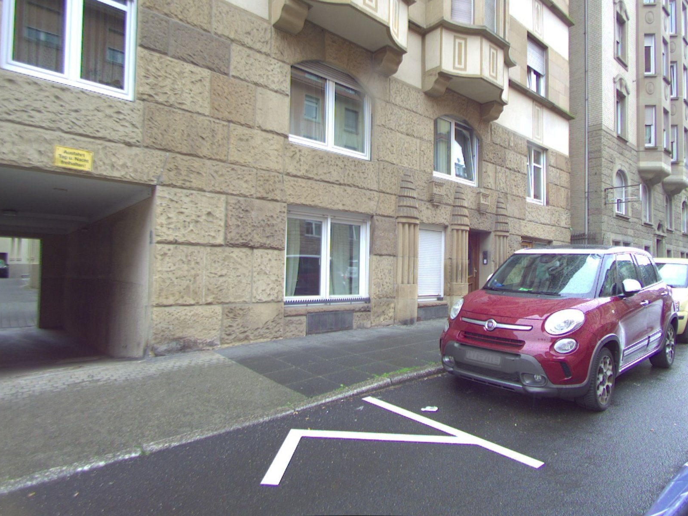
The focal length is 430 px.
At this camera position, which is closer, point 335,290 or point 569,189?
point 335,290

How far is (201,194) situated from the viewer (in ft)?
20.7

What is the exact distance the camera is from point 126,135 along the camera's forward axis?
18.6ft

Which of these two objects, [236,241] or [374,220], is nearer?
[236,241]

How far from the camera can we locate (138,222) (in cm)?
669

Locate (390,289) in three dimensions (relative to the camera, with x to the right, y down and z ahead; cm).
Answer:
(96, 63, 873)

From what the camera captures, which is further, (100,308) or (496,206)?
(496,206)

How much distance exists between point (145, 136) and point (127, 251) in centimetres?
216

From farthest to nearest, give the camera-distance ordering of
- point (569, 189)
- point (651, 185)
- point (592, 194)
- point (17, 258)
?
point (17, 258)
point (651, 185)
point (592, 194)
point (569, 189)

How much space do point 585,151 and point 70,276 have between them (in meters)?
18.5

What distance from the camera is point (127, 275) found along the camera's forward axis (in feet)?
23.2

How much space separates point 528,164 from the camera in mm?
12454

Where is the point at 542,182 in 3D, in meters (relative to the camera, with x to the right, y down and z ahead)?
(6.42, -2.36, 13.63)

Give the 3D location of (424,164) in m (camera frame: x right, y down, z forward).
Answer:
(1.79, -2.00, 9.43)

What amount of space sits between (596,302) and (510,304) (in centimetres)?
83

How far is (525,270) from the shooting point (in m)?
6.35

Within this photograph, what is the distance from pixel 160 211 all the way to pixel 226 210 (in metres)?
0.96

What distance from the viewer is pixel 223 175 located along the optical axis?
21.4 ft

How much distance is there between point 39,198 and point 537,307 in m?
8.19

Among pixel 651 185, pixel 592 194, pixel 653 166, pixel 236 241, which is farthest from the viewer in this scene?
pixel 651 185

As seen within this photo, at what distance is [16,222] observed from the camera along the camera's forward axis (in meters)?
11.6

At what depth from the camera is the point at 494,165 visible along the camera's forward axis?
1129 centimetres

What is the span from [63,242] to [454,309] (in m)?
12.7
